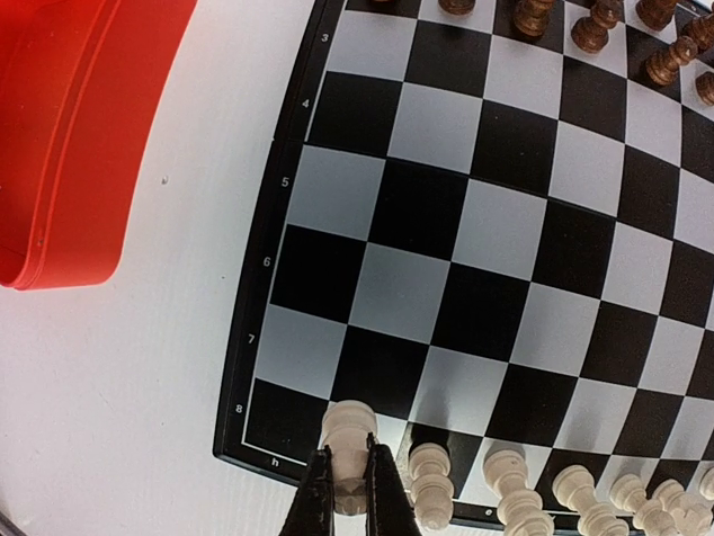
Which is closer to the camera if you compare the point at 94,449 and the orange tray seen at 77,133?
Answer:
Pretty sure it's the orange tray seen at 77,133.
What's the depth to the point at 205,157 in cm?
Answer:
It's 16.5 centimetres away.
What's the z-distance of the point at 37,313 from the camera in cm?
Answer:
The point at 37,313 sits about 18.4 centimetres away.
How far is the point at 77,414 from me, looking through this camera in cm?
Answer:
Its depth is about 18.1 centimetres.
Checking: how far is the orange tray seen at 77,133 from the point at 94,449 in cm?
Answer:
About 18.2 centimetres apart.
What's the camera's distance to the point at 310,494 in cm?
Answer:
It's about 7.0 centimetres away.
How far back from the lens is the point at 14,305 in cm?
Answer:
Close to 18.8 centimetres.
